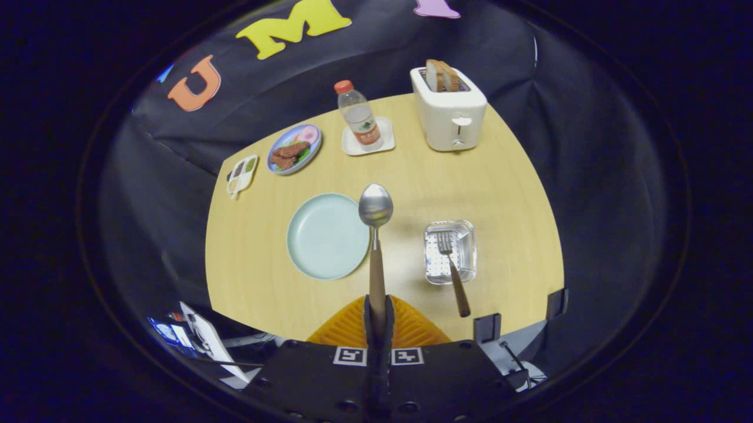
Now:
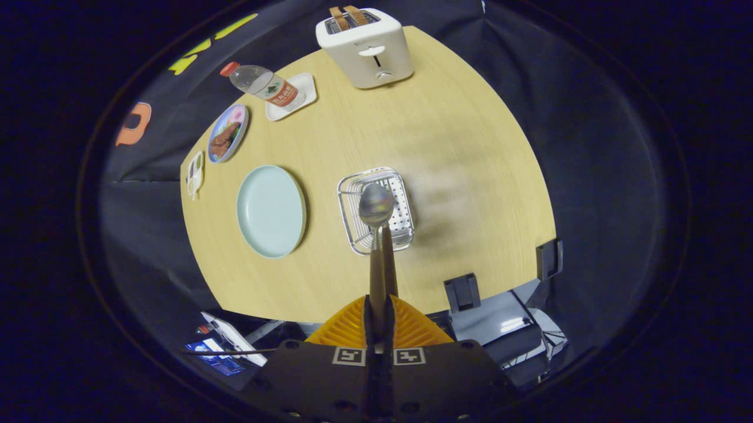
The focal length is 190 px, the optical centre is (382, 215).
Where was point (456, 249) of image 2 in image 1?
[489, 293]
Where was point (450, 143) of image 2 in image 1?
[497, 209]
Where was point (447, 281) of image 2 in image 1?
[476, 319]
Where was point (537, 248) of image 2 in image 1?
[549, 295]
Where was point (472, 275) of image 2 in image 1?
[497, 314]
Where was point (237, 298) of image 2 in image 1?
[239, 304]
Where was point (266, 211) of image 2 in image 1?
[322, 235]
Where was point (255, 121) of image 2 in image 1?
[326, 148]
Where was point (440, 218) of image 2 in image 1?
[482, 268]
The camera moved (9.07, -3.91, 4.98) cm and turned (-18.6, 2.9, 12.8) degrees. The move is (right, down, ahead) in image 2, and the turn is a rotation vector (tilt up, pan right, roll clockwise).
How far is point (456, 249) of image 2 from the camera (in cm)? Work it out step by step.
Match in image 1: (489, 293)
Lens distortion: too large to triangulate
Depth by eye ~ 27.9 cm
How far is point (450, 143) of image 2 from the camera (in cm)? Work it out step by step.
Match in image 1: (497, 209)
Lens distortion: too large to triangulate
Depth by eye ~ 27.2 cm
